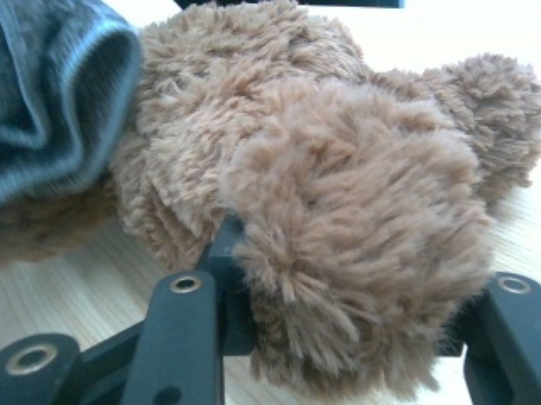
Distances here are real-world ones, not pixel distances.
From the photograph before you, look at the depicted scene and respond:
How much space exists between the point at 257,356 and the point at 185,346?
29mm

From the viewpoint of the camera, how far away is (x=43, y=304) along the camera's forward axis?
0.706 feet

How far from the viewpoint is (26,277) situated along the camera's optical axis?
0.24m

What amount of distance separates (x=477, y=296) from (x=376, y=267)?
0.02 m

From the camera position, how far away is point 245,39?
137 millimetres

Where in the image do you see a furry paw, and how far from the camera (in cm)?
(360, 235), 7.1 cm

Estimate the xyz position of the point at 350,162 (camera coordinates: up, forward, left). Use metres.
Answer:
(0.008, 0.077, -0.017)

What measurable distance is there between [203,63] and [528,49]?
308mm

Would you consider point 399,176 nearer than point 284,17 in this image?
Yes

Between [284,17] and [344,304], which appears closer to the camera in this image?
[344,304]

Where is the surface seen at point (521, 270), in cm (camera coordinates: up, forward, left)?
(-3.0, 15.5, -11.2)

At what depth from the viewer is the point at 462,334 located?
72 mm

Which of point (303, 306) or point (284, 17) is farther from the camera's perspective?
point (284, 17)

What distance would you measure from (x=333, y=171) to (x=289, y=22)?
92mm

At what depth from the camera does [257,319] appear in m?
0.08

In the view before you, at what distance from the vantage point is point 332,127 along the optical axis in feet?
0.27

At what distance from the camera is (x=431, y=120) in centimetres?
7.9

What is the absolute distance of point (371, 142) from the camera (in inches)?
3.08
